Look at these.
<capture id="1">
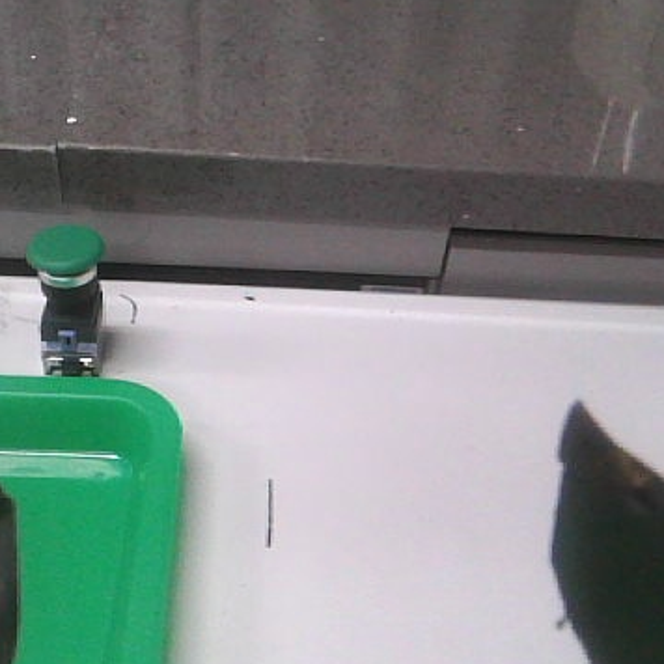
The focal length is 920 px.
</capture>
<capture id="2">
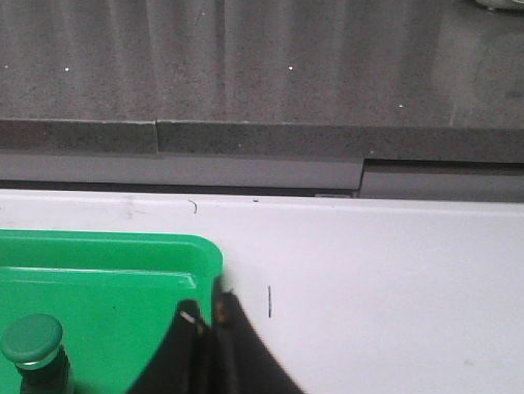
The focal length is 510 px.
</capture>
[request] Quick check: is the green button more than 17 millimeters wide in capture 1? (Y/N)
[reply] Y.
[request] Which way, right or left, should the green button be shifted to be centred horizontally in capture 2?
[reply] right
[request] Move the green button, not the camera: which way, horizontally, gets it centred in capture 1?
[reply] right
